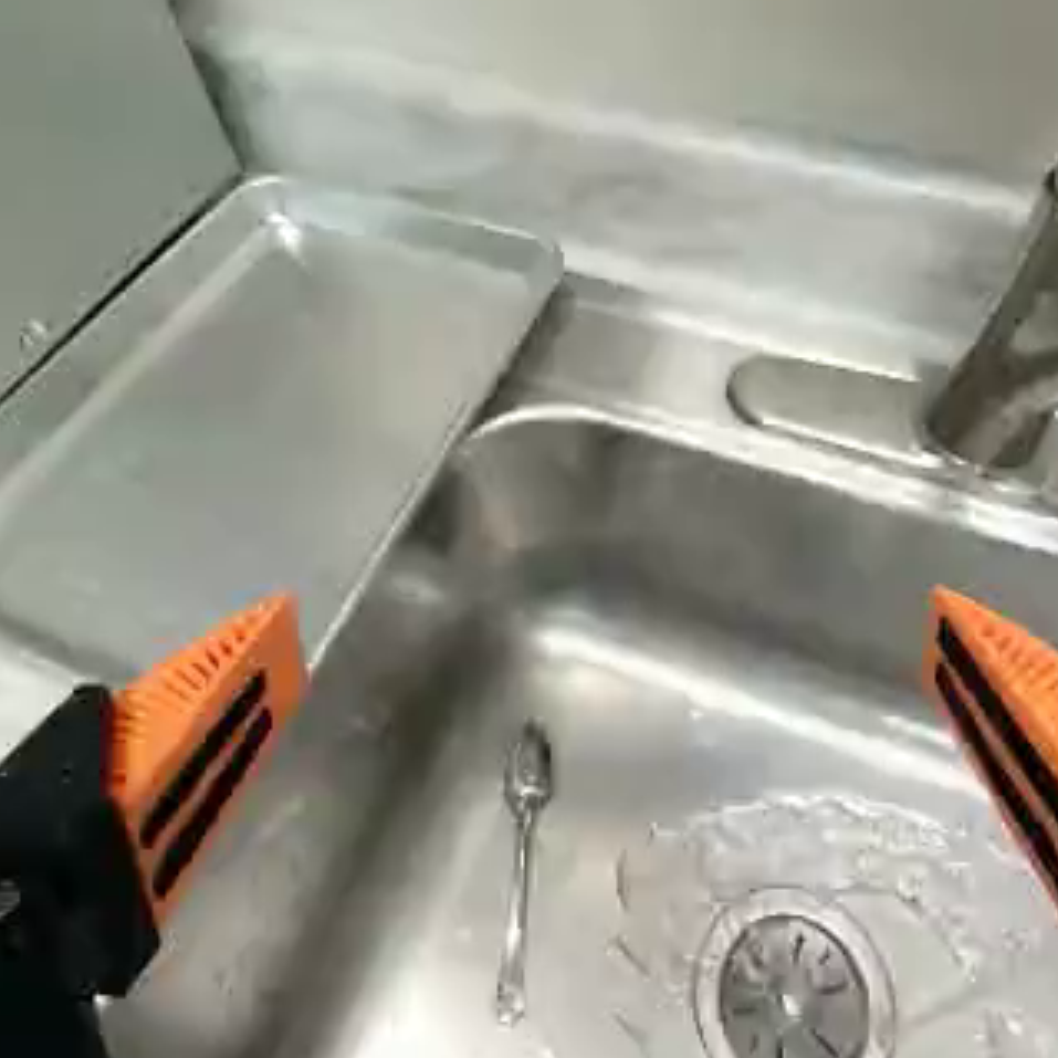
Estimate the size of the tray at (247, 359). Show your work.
True span ~ 31.4 cm
Edges: (52, 657), (354, 197)
Apparent span = sqrt((354 - 52)**2 + (657 - 197)**2) = 550 px
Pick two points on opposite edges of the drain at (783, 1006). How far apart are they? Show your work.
True span ~ 10.9 cm
Edges: (694, 1006), (890, 1006)
Apparent span = 890 - 694 = 196 px
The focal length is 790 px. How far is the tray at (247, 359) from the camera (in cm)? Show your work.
Distance from the camera = focal length * true span / apparent span = 790 * 31.4 / 550 = 45.1 cm
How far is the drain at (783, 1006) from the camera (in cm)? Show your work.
Distance from the camera = focal length * true span / apparent span = 790 * 10.9 / 196 = 43.9 cm
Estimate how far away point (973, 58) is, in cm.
37.0
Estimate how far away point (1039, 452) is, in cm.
39.5
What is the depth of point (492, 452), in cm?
43.0
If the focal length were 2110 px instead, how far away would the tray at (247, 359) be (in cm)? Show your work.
Distance from the camera = focal length * true span / apparent span = 2110 * 31.4 / 550 = 120.5 cm
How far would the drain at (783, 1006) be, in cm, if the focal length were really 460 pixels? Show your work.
Distance from the camera = focal length * true span / apparent span = 460 * 10.9 / 196 = 25.6 cm
